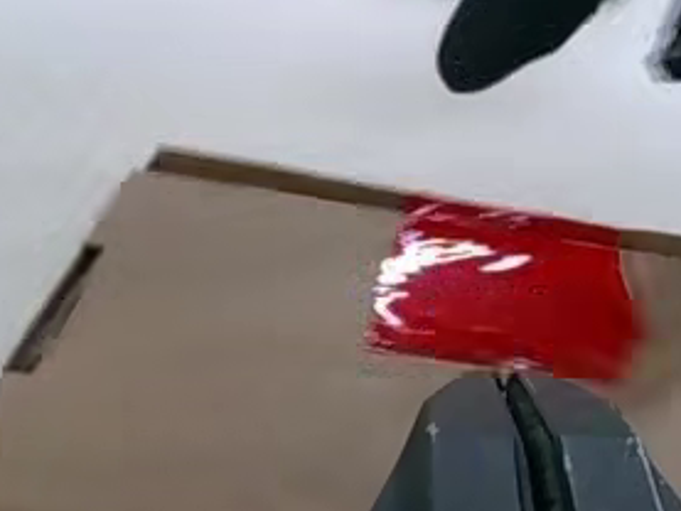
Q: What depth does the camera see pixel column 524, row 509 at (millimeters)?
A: 66 mm from the camera.
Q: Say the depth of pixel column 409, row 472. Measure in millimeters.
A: Looks like 71 mm.
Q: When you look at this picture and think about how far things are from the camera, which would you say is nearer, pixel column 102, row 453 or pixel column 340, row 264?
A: Pixel column 102, row 453.
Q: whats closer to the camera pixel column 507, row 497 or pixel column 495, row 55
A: Pixel column 507, row 497 is the nearer one.
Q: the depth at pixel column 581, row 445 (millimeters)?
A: Depth: 72 mm.
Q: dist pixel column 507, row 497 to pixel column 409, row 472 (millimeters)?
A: Approximately 8 mm.
